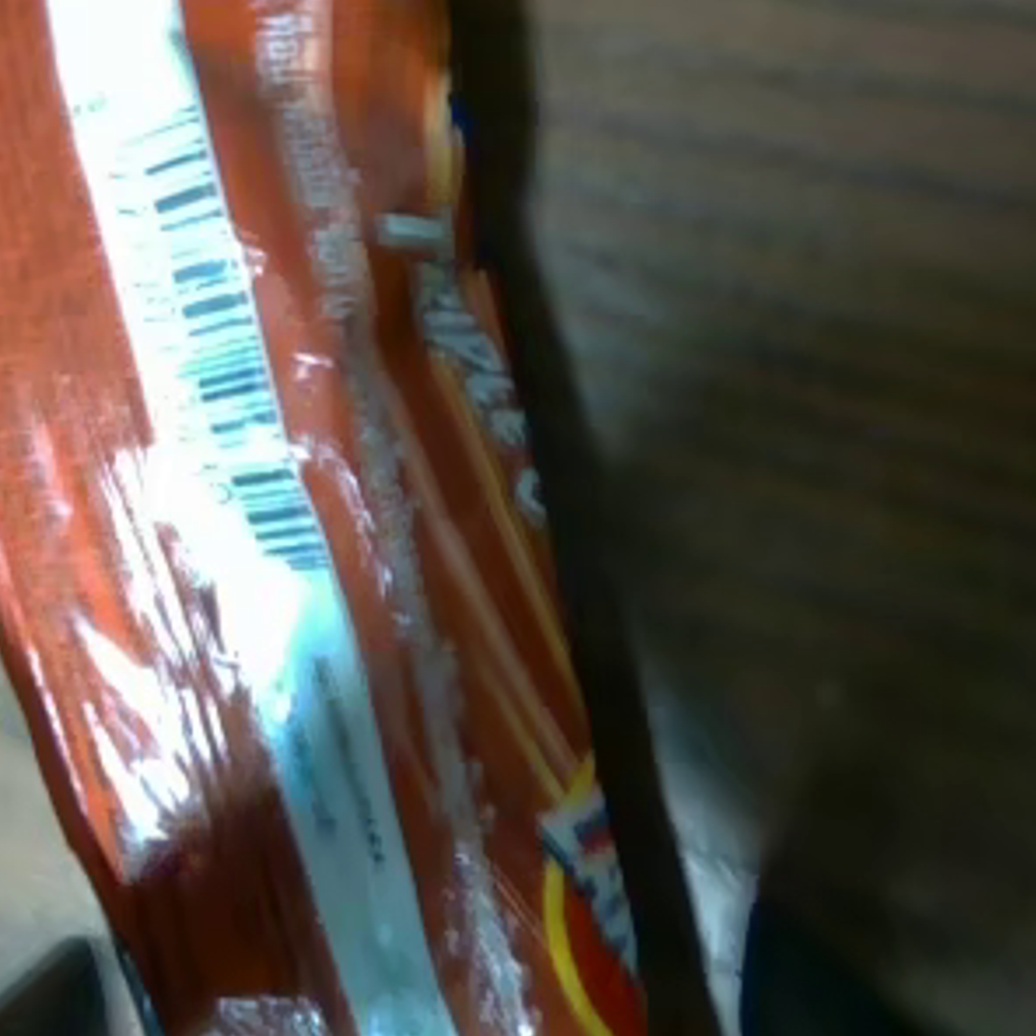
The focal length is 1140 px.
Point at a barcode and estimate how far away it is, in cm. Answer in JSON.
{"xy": [180, 239], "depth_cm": 7.3}
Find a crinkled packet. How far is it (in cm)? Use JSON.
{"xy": [162, 152], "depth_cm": 7.2}
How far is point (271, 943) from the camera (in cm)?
8.3
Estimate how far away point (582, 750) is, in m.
0.081
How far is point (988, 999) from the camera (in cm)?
8.8
